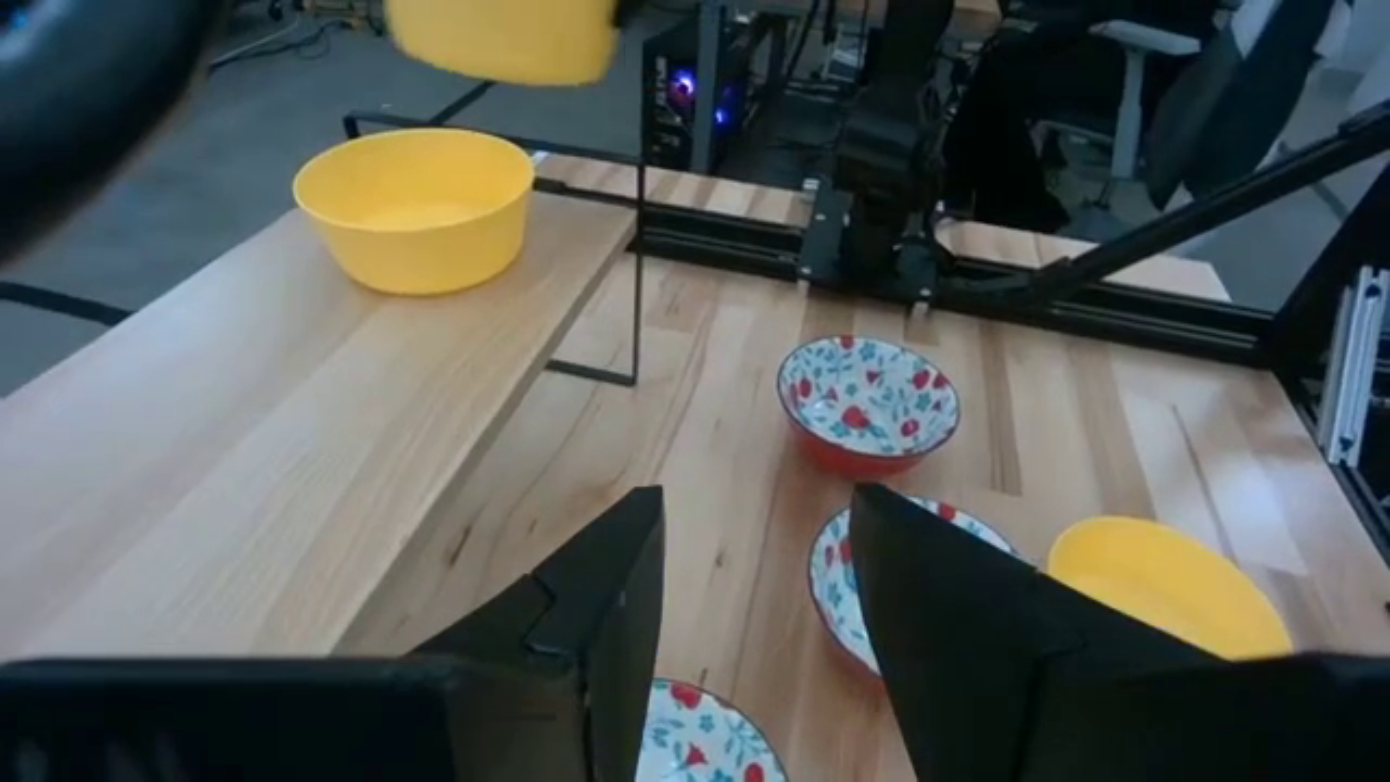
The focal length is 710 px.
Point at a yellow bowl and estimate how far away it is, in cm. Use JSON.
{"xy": [413, 196], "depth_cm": 40.2}
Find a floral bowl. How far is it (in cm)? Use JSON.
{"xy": [706, 746], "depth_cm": 31.2}
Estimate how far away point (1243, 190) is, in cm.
52.4
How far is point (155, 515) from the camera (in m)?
0.250
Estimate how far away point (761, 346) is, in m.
0.592
